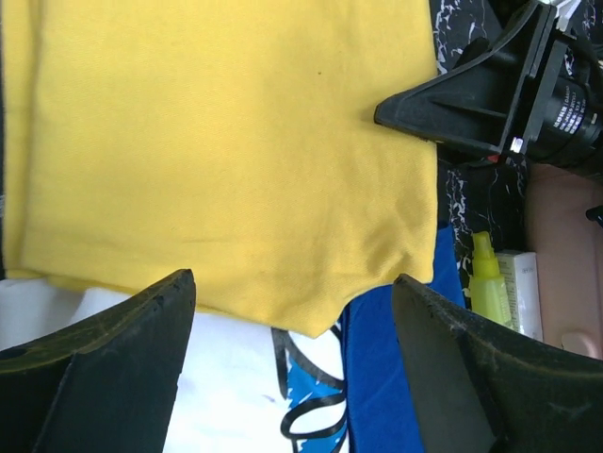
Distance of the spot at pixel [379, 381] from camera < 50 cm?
yes
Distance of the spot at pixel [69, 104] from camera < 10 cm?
no
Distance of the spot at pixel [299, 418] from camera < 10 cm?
no
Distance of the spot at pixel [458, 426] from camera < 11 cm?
yes
